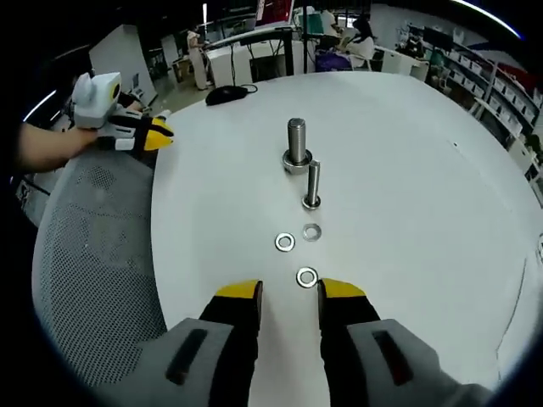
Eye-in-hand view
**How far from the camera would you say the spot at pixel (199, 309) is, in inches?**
5.2 in

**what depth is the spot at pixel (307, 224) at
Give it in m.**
0.180 m

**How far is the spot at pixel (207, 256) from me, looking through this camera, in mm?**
166 mm

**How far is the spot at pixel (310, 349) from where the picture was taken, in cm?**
11.0 cm

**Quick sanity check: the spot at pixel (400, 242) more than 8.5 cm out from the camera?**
Yes

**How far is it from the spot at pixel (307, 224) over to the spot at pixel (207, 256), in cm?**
10.9 cm

